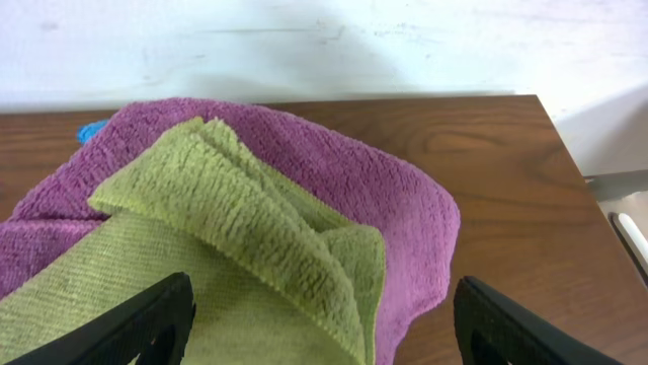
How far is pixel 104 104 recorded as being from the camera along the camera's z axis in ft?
0.901

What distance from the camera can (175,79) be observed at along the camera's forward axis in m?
0.273

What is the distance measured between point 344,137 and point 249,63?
0.136 meters

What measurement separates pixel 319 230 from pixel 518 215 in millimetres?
242

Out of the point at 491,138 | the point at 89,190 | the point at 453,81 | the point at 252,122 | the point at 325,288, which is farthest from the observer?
the point at 453,81

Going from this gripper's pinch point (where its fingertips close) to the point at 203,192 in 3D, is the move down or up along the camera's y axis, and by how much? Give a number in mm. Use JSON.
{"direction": "up", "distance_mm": 31}

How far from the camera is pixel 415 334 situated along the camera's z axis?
0.243 m

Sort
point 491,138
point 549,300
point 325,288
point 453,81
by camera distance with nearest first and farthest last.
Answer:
point 325,288 → point 549,300 → point 491,138 → point 453,81

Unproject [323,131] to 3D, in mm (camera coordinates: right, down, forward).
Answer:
(1, -29, 191)

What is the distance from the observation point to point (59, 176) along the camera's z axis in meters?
0.140

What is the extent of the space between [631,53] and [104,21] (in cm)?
56.4

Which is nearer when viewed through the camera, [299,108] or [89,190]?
[89,190]

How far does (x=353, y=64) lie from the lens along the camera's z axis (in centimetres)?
31.1

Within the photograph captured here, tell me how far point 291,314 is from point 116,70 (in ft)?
0.773

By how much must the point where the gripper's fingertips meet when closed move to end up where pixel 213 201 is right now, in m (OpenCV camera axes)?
(-0.036, -0.028, 0.015)

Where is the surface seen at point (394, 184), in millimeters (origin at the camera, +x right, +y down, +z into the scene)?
(45, 2, 202)

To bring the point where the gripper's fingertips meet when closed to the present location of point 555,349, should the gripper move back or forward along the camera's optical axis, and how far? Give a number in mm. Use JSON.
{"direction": "back", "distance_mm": 37}

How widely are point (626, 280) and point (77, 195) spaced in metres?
0.433

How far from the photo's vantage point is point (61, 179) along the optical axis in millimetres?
139

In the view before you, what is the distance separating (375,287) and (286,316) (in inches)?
1.99

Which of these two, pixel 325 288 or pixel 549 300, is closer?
pixel 325 288

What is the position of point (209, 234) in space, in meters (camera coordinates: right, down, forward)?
(-0.037, 0.018, 0.108)

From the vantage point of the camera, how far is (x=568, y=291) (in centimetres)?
28.8

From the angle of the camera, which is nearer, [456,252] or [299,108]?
[456,252]

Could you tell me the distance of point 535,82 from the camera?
0.416 meters

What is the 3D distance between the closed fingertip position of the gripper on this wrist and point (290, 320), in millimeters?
43

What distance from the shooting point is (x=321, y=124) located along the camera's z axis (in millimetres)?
314
